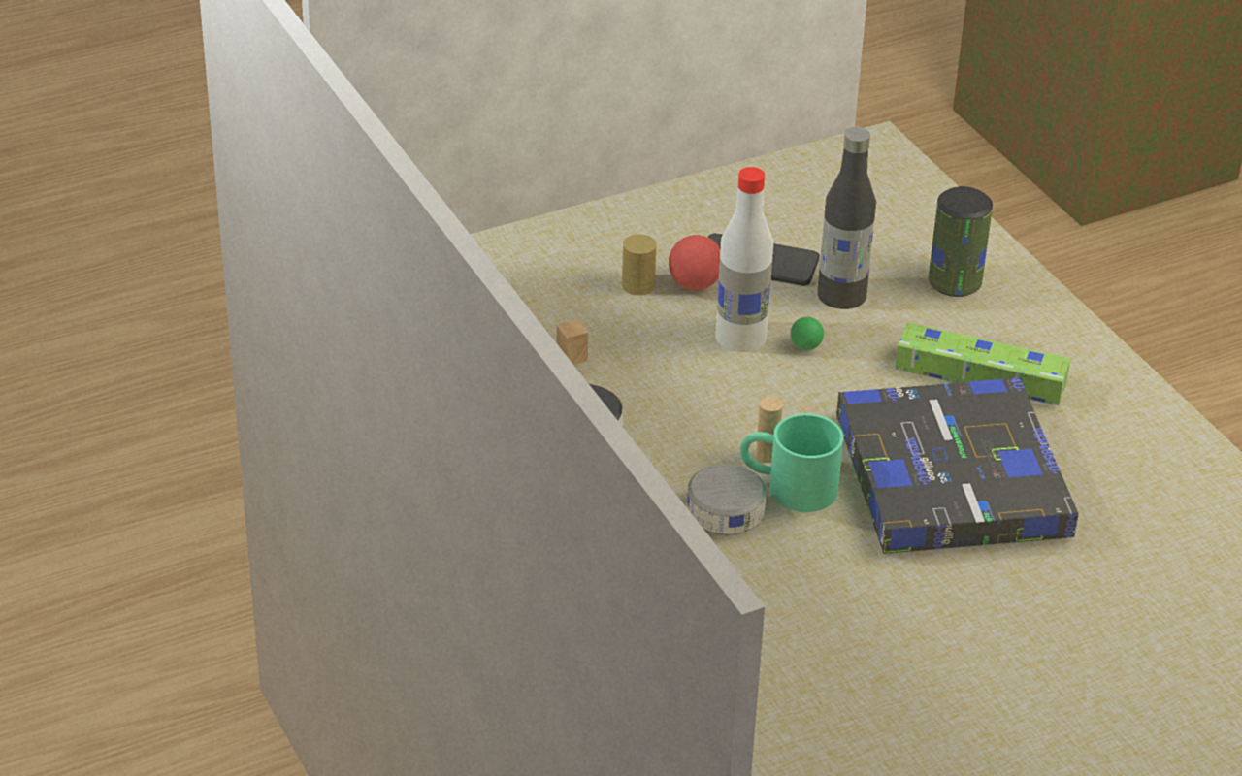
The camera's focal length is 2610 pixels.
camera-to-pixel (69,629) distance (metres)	3.63
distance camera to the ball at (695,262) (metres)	3.11
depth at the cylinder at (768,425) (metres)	2.87
